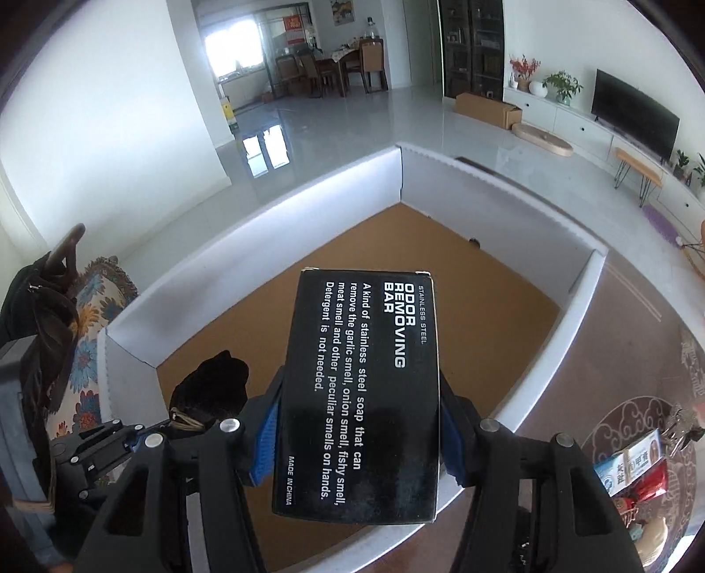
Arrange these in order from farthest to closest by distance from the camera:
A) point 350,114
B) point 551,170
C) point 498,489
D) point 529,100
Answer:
point 350,114 → point 529,100 → point 551,170 → point 498,489

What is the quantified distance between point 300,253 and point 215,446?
1.024 feet

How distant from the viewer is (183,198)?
5.167 feet

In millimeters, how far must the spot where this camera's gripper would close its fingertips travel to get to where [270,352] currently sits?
181

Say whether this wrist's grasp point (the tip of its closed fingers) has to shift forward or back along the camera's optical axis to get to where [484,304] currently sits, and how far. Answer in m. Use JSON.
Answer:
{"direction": "forward", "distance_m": 0.153}

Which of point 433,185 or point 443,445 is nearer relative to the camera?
point 443,445

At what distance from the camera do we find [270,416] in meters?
0.08

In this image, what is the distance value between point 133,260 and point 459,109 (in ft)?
10.73

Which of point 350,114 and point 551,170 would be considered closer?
point 551,170

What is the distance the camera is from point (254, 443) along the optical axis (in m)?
0.07

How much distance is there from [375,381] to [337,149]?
2.18 m

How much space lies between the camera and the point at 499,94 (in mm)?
1924

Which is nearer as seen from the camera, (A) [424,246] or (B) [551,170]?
(A) [424,246]

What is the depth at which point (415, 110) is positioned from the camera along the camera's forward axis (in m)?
2.39

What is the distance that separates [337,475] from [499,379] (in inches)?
8.24

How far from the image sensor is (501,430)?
0.07m

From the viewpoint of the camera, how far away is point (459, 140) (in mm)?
1810

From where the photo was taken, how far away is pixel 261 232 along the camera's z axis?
304 mm

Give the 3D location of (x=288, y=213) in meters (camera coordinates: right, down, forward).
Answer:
(-0.084, -0.108, 0.311)

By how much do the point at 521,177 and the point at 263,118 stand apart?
10.782 feet

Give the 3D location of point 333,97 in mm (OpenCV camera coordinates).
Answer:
(-357, -3102, 3224)

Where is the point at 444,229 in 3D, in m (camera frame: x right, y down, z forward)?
(0.123, -0.103, 0.359)

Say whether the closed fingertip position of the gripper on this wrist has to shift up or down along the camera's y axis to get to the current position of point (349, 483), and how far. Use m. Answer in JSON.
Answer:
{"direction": "down", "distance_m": 0.027}

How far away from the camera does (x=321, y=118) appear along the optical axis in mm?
2531

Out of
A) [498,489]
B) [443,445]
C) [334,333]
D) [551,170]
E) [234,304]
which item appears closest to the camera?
[498,489]

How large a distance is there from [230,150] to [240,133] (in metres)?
0.60

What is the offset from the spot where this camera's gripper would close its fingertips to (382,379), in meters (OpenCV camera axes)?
(0.008, -0.008, -0.031)
